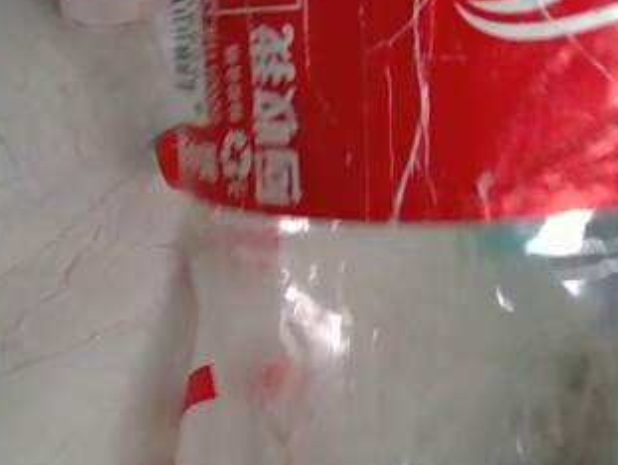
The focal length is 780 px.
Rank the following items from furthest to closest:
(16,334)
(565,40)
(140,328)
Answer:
(140,328), (16,334), (565,40)

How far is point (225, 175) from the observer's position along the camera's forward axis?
0.259 feet

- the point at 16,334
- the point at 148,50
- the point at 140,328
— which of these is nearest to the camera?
the point at 16,334

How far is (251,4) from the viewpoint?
0.072 metres

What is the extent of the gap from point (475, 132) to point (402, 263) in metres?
0.014

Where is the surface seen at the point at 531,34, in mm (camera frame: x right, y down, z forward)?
(19, -17, 67)

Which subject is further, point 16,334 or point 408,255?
point 16,334

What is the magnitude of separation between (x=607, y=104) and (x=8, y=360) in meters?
0.237

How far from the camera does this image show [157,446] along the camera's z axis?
0.287 metres

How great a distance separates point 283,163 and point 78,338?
0.226 m

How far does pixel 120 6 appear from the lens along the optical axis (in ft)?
1.010

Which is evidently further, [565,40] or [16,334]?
[16,334]

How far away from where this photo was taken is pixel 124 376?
0.287 m

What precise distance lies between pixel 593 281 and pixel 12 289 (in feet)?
0.772

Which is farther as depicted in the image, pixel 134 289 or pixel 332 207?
pixel 134 289

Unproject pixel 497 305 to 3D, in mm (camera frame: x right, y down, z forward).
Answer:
(18, 7, 75)

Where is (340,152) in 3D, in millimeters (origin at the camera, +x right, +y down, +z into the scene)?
(3, -7, 72)

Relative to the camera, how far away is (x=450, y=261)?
0.242 ft

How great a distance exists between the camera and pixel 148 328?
0.986 feet

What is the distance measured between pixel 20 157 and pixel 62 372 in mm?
81

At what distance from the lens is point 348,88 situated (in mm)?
70

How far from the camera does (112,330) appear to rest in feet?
0.953

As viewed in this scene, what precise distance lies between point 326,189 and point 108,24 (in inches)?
11.27
